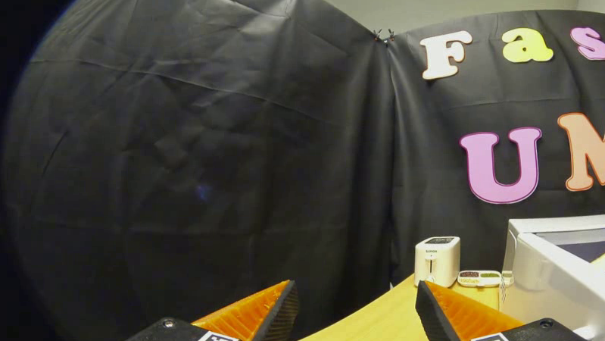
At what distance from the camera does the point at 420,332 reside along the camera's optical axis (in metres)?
0.323

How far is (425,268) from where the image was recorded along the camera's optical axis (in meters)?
0.582

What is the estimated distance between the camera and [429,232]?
80.4 centimetres

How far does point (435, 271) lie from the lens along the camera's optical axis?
56.1 cm

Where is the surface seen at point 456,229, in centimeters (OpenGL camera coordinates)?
(55.0, -24.6, -72.7)

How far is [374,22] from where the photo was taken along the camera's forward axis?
45.74 inches

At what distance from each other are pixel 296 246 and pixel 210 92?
0.456 metres

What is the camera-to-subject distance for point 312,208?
2.086 ft

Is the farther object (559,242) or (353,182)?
(353,182)

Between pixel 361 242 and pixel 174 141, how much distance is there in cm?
65.9

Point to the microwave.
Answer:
(593, 243)

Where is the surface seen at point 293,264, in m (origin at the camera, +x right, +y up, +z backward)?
(-0.032, -0.262, -0.565)

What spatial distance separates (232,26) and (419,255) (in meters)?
0.895

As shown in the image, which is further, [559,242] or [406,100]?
[406,100]

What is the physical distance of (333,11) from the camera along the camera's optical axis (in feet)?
2.720

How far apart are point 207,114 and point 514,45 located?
112.8 cm

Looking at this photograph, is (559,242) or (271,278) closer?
(559,242)

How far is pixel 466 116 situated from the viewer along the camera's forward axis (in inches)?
28.86
